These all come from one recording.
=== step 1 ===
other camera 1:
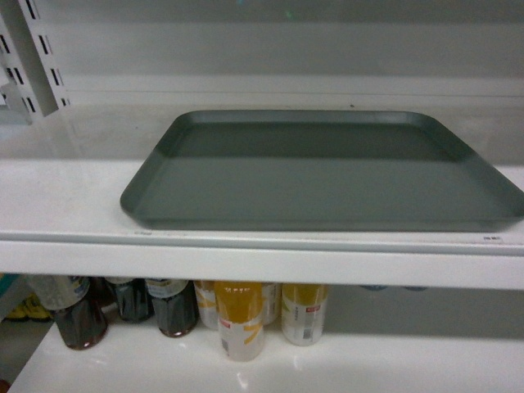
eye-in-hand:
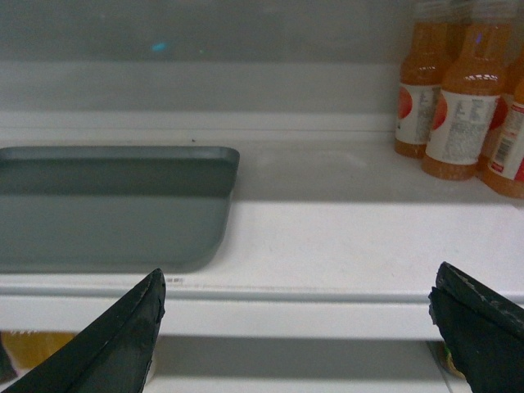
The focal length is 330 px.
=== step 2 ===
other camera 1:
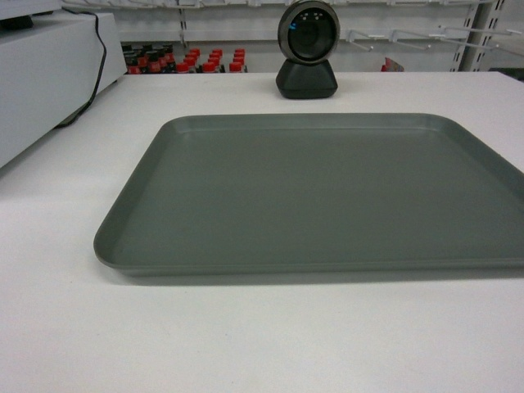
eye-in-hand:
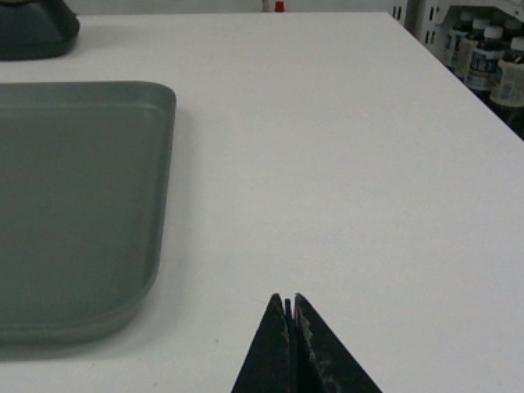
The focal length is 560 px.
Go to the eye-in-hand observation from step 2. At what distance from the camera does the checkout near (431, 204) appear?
327 mm
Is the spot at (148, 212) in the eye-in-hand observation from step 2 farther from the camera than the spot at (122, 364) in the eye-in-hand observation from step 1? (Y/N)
Y
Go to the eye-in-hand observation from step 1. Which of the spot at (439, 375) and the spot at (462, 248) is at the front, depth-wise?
The spot at (462, 248)
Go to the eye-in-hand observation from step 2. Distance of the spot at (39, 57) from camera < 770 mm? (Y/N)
Y
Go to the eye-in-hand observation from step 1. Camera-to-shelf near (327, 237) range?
318 mm
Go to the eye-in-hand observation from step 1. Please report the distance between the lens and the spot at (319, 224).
339 mm
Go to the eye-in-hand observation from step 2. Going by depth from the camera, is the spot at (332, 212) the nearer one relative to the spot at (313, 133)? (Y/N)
Y
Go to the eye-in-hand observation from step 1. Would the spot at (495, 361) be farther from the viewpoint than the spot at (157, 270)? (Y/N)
N
